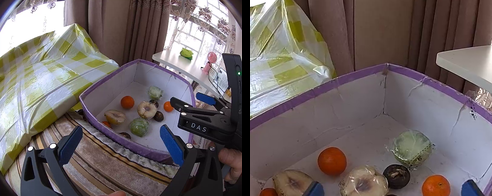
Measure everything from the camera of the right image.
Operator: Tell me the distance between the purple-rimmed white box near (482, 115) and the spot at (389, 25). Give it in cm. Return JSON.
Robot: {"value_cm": 62.3}
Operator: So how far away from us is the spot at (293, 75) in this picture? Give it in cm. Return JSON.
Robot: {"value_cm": 32.4}
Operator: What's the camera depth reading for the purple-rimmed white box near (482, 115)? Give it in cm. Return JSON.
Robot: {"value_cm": 22.9}
